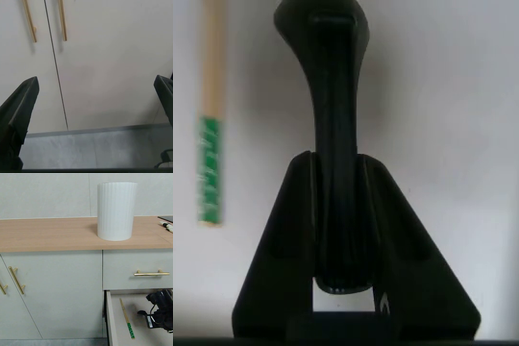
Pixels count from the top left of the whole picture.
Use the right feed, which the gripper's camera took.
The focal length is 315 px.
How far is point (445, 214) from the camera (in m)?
0.204
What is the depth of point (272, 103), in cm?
20.5
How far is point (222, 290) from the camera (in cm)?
22.2
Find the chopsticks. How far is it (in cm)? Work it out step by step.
Pixel: (211, 144)
Edge pixels: (200, 112), (224, 113)
Span in pixels = sqrt((224 - 200)**2 + (113 - 112)**2) = 24 px
Real span ~ 1.6 cm
Depth = focal length * real span / span in pixels = 315 * 1.6 / 24 = 21.0 cm
